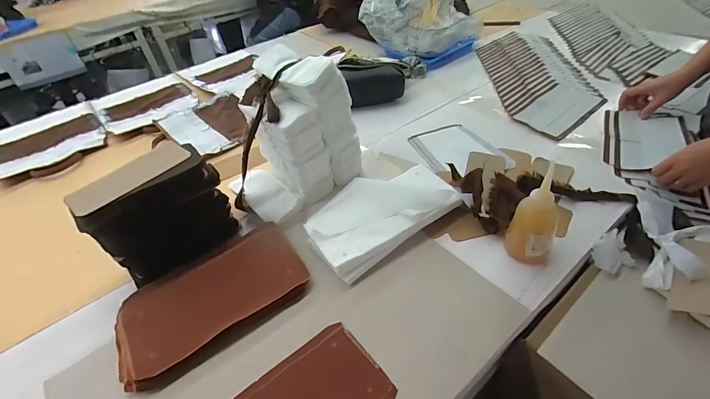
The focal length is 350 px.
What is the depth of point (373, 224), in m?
0.579
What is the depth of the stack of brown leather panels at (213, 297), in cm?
52.1
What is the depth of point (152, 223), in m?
0.512
